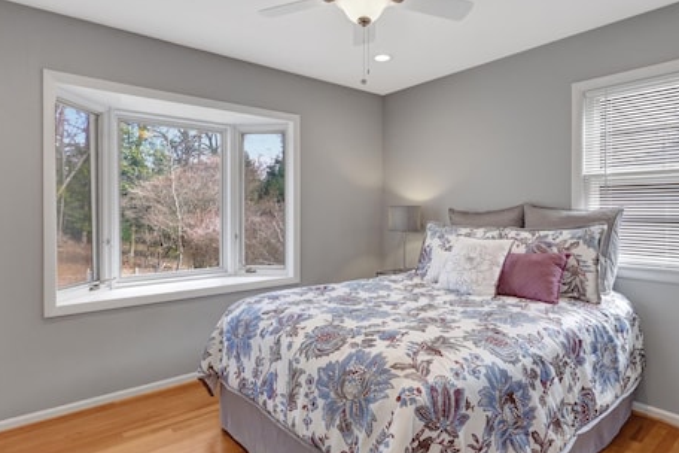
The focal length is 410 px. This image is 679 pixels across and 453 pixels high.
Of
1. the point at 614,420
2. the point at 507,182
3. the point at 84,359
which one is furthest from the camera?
the point at 507,182

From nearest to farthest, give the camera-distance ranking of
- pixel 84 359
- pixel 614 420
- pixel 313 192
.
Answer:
pixel 614 420
pixel 84 359
pixel 313 192

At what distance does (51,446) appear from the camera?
2338 mm

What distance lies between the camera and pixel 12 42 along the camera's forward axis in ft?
8.08

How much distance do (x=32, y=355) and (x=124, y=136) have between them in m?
1.69

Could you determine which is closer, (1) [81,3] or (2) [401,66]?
(1) [81,3]

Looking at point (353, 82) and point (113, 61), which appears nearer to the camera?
point (113, 61)

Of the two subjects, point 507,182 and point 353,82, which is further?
point 353,82

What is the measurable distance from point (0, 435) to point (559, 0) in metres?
4.07

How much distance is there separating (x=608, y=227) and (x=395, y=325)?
1.61 meters

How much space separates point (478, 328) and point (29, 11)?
3099 millimetres

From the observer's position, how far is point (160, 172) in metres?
3.55

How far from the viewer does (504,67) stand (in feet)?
10.7

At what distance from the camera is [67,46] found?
8.65 feet

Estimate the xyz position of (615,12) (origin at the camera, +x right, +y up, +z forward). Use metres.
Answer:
(1.72, 1.33, 2.49)

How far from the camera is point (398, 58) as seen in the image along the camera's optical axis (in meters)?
3.30

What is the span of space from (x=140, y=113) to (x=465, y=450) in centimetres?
331

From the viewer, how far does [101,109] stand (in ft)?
10.4

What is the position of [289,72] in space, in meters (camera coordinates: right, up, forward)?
(-0.44, 1.37, 3.65)

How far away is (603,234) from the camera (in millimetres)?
2453

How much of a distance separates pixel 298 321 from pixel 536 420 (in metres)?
1.06

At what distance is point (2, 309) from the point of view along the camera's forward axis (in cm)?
249

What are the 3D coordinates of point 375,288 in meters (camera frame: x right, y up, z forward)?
(0.24, -0.39, 2.68)
